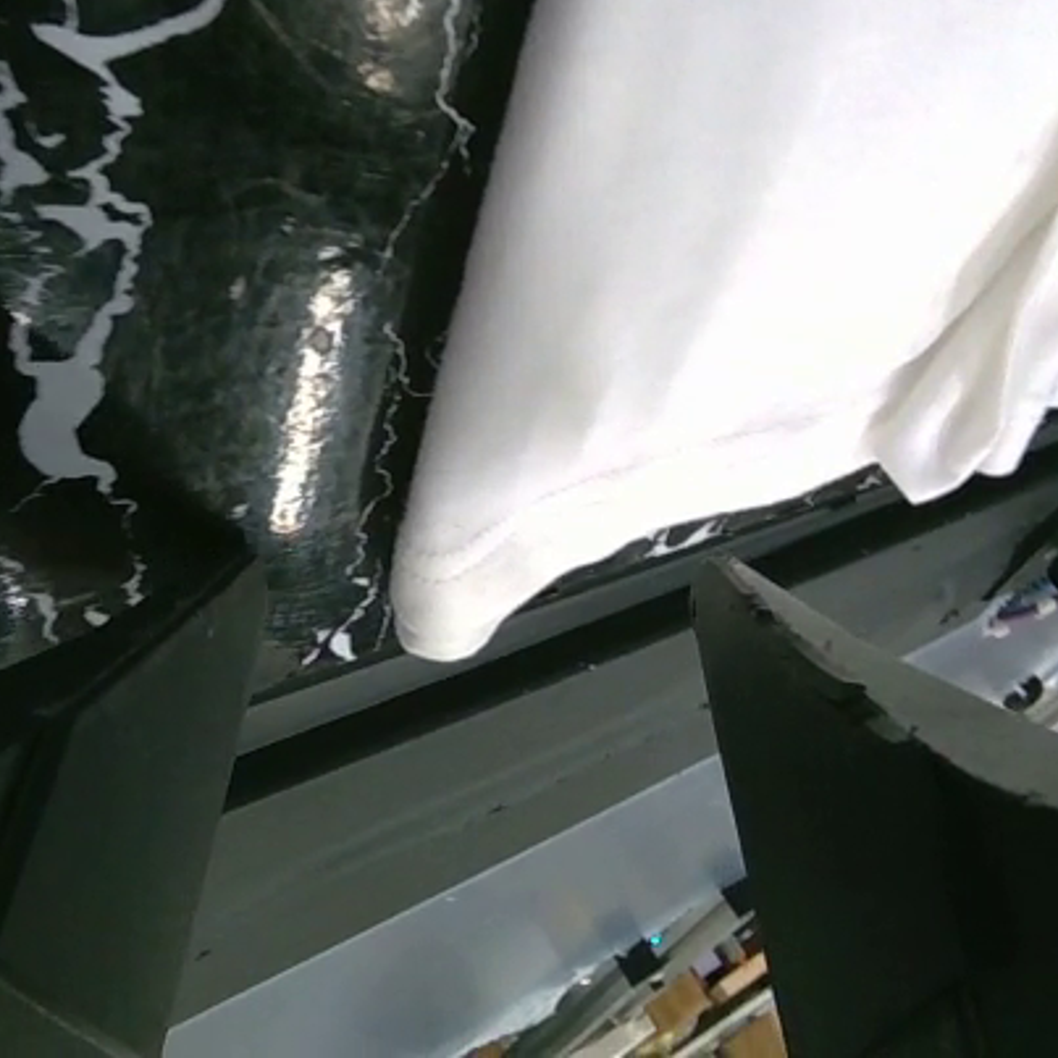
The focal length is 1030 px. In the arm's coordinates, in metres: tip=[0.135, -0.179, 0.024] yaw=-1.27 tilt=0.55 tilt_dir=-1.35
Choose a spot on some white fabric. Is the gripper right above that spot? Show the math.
White fabric: pixel (912, 93)
Going straight down, the gripper lands at: (445, 535)
Gap right in the picture ≈ 0.077 m
Gap up in the picture ≈ 0.048 m
Picture right, in the arm's axes = (cos(yaw), sin(yaw)) = (cos(-1.27), sin(-1.27)) = (0.296, -0.955)
Picture up, in the arm's axes = (-sin(yaw), cos(yaw)) = (0.955, 0.296)
Move = gap right * picture right + gap up * picture up = 0.077 * (0.296, -0.955) + 0.048 * (0.955, 0.296) = (0.069, -0.059) m
Target = tip + move = (0.135, -0.179) + (0.069, -0.059) = (0.204, -0.238) m
Distance to move = sqrt(0.069^2 + (-0.059)^2) = 0.091 m
Lined up (within 0.02 m)? 0.091 >= 0.02, so no
